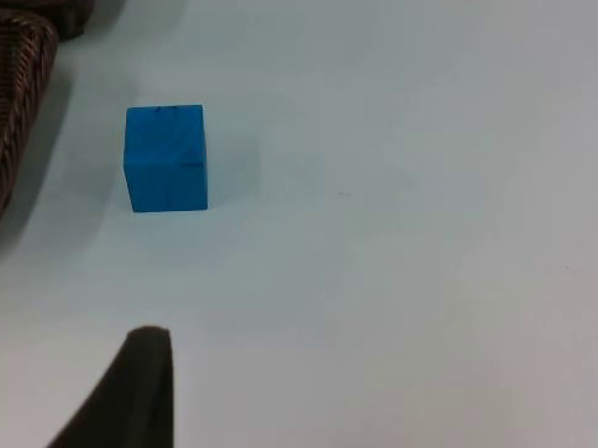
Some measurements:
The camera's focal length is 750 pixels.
Quick check: width of the blue cube @ (163,136)? Answer in mm.
=> 49 mm.
Find the distance between the blue cube @ (163,136) and the camera. Answer in mm.
=> 463 mm.
